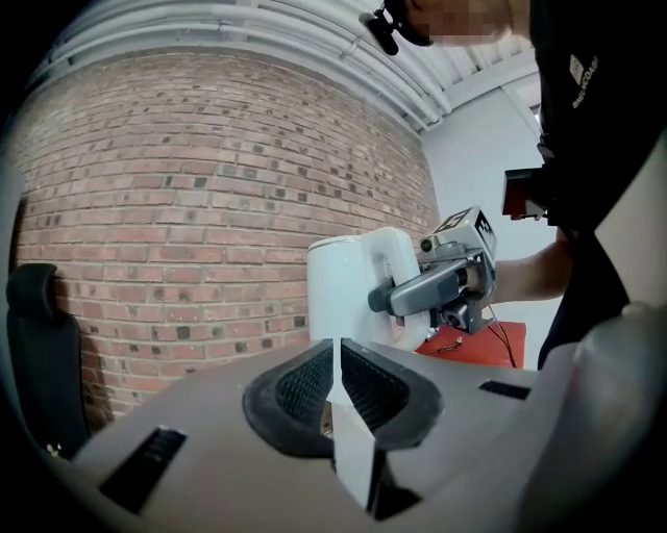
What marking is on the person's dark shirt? Small white lettering and a patch
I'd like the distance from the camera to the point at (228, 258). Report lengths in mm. 427
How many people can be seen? One
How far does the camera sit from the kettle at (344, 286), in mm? 201
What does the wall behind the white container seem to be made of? Brick
